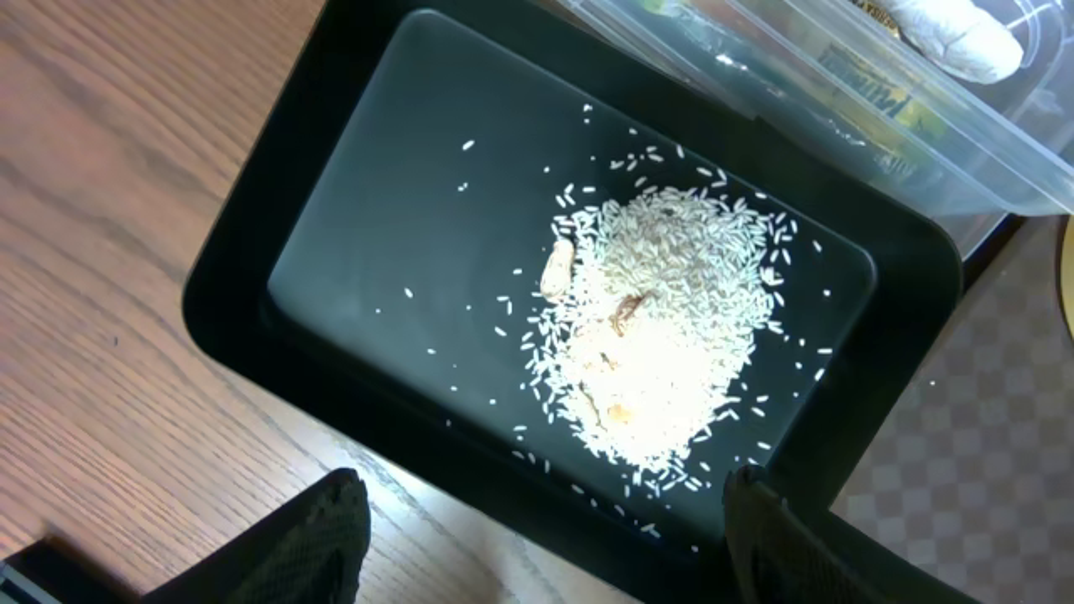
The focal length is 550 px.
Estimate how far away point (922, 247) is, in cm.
21.5
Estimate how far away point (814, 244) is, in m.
0.245
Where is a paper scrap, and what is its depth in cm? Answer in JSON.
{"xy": [954, 31], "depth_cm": 20.7}
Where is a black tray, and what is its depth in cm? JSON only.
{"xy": [371, 218], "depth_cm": 25.4}
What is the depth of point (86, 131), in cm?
26.1
